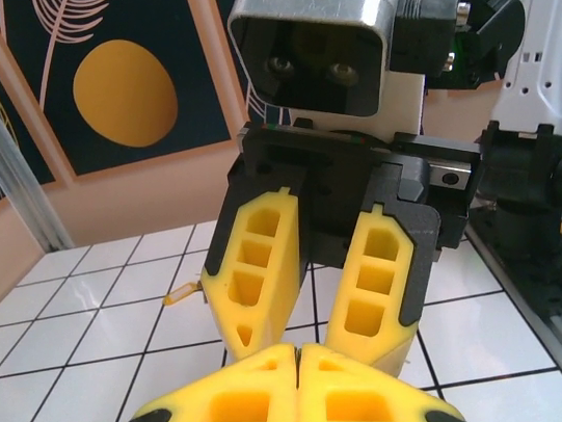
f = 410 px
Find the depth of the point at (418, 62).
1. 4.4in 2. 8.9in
1.
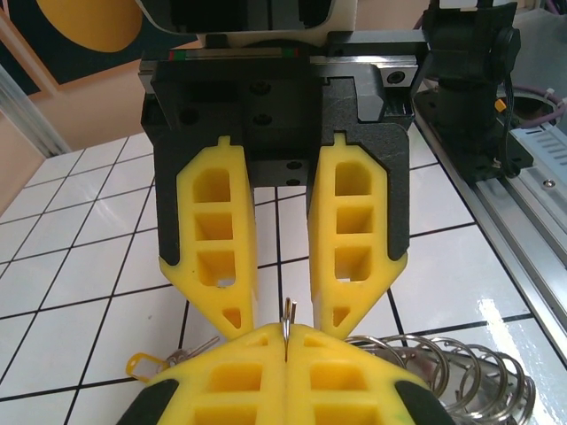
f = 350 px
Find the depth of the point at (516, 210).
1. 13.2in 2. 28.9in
1.
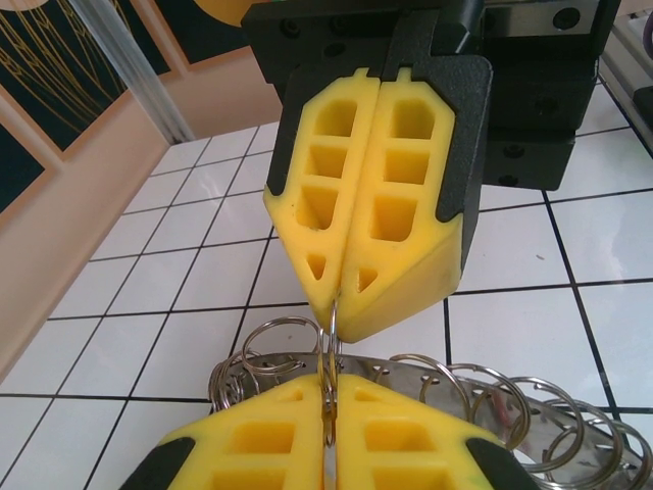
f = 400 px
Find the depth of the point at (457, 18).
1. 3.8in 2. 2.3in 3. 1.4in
1.
